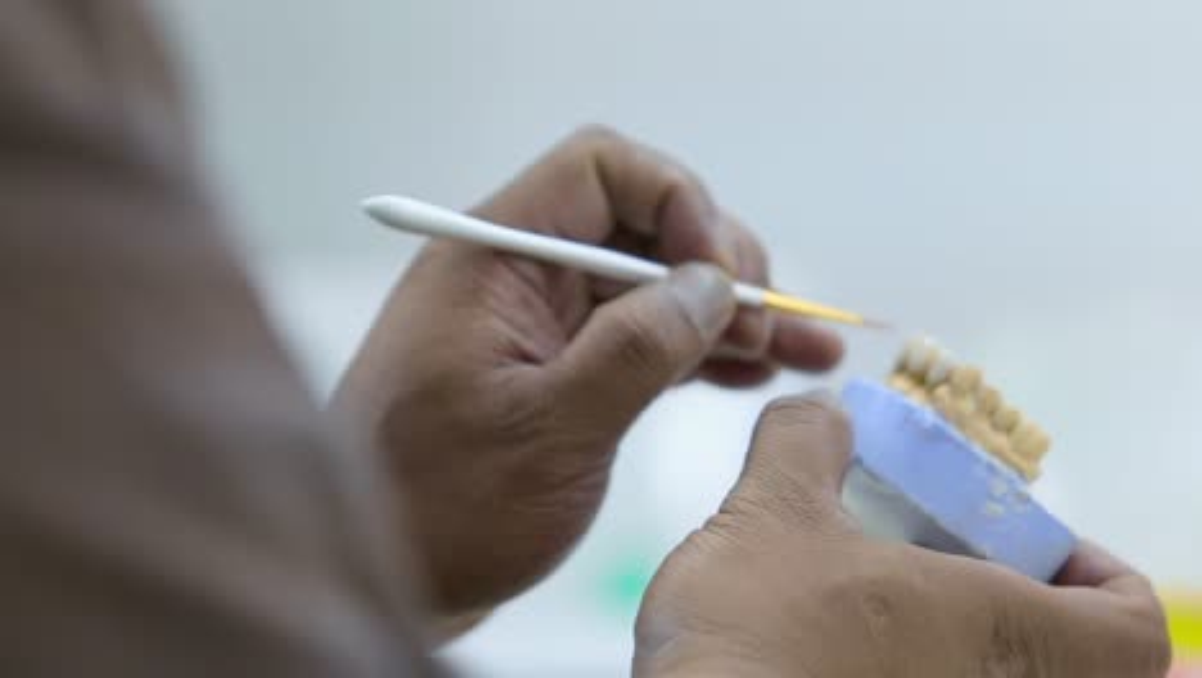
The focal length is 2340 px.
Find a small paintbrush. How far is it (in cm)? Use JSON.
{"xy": [574, 252], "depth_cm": 66.7}
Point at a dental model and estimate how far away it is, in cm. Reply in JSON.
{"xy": [951, 466], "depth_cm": 57.4}
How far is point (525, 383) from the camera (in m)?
0.673
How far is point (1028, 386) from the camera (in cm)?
89.3
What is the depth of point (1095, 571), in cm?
59.9
